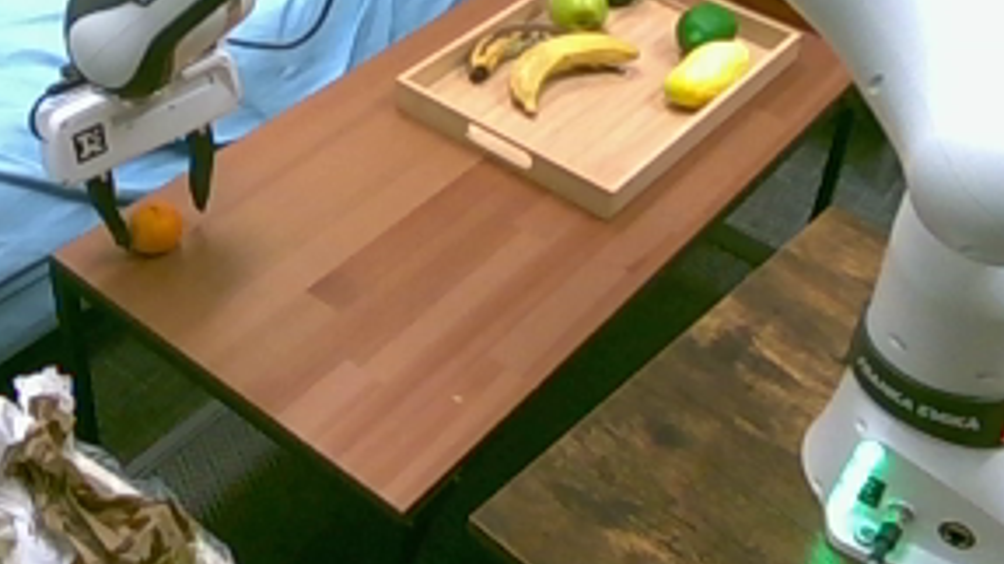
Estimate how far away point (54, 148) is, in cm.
123.4
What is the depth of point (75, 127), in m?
1.237
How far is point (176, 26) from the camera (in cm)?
104.9
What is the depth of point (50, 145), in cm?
123.5
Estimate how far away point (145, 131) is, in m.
1.285
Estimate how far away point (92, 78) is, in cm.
110.4
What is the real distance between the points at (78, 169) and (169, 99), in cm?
10.7
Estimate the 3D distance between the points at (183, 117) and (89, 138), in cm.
9.8
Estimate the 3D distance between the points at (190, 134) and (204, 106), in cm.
3.2
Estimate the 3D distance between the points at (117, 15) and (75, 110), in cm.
19.0
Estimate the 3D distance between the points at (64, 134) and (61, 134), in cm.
0.3
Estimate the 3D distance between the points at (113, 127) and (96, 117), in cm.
2.3
